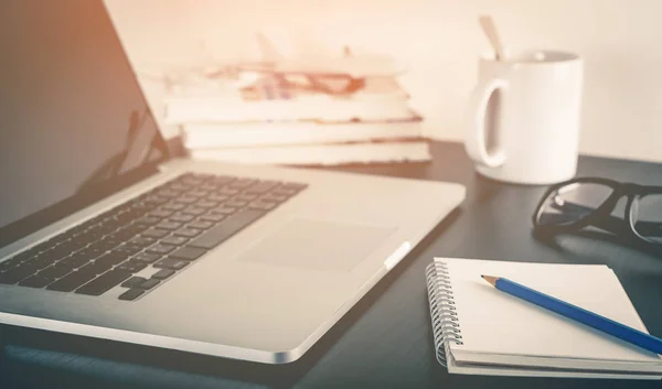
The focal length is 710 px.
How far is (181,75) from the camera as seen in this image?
100cm

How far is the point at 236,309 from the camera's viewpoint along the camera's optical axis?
0.52 m

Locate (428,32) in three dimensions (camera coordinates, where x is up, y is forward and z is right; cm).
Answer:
(23, 102, 14)

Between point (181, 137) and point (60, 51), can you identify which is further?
point (181, 137)

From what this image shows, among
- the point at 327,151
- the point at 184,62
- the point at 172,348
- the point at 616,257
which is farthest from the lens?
the point at 184,62

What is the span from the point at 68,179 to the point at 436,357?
49 centimetres

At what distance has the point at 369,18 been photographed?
1.05 metres

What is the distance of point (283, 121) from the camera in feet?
3.00

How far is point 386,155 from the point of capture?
0.93 metres

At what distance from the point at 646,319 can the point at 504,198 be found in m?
0.29

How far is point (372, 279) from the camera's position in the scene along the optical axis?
57cm

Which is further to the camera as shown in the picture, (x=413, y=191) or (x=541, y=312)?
(x=413, y=191)

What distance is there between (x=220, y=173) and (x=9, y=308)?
1.23ft

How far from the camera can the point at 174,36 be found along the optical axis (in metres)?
1.16

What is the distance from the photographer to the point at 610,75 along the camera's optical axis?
36.6 inches

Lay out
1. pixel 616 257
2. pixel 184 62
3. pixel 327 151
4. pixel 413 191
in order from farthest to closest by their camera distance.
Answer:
pixel 184 62 → pixel 327 151 → pixel 413 191 → pixel 616 257

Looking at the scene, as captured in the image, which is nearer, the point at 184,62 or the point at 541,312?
the point at 541,312

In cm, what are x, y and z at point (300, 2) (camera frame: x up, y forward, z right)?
(29, 108, -5)

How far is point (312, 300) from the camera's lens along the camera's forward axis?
1.74ft

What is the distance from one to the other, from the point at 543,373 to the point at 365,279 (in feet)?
0.54

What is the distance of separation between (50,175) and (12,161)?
47 millimetres

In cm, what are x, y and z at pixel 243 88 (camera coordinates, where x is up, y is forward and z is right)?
(14, 92, -11)

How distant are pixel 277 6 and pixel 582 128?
487 mm
